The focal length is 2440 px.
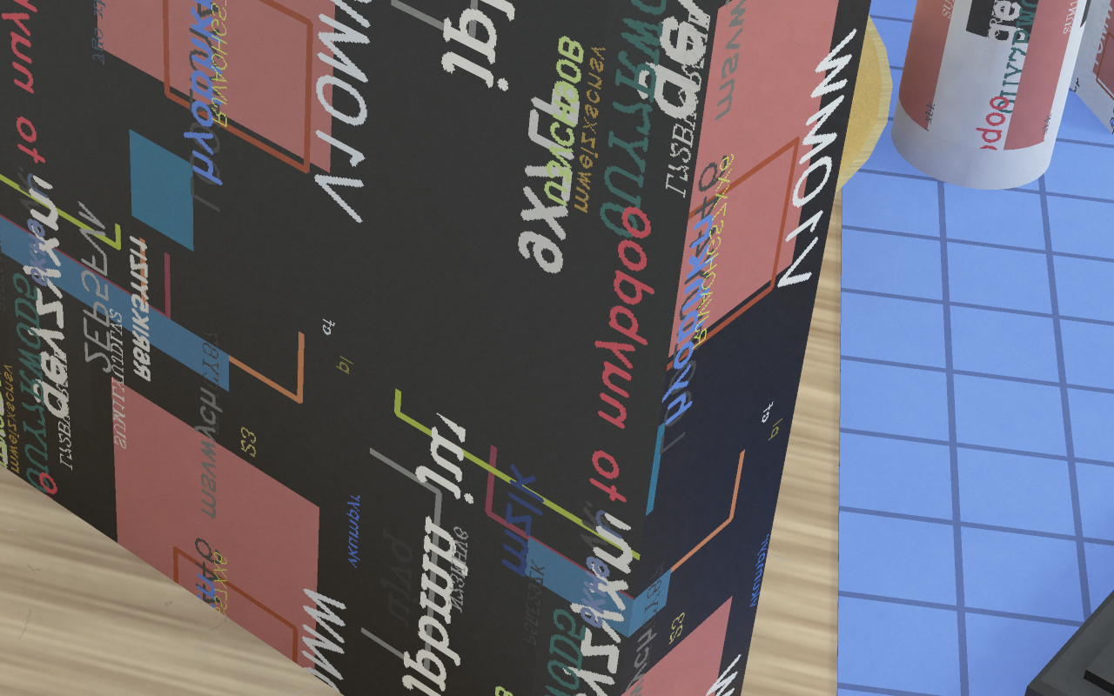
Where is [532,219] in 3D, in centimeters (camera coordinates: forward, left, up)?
(45.6, 0.5, 2.4)

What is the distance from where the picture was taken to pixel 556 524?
1.619ft

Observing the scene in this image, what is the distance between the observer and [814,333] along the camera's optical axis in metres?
0.699

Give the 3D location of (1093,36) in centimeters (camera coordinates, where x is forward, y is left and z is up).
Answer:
(79.6, -17.5, 10.2)

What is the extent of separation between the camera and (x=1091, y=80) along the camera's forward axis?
31.53 inches

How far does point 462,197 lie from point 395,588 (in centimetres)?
11.2

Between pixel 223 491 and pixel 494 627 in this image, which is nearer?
pixel 494 627

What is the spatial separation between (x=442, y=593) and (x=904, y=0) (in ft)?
1.298

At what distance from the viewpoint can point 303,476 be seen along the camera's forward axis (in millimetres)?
542

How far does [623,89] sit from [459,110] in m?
0.042

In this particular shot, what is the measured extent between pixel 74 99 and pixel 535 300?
12.9 cm

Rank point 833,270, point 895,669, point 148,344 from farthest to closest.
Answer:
1. point 833,270
2. point 895,669
3. point 148,344

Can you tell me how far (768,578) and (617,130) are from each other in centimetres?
21.4

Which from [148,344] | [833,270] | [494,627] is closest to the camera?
[494,627]

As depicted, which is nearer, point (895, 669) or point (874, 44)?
point (895, 669)

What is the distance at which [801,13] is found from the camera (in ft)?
1.411

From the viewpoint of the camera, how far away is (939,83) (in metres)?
0.748

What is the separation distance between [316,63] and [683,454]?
105 millimetres

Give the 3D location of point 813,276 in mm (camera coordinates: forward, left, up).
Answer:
(488, -51, 14)

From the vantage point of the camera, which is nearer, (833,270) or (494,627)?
(494,627)

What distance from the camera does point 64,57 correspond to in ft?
1.729

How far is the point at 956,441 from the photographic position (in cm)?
66.5

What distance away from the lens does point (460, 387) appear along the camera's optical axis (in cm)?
49.3
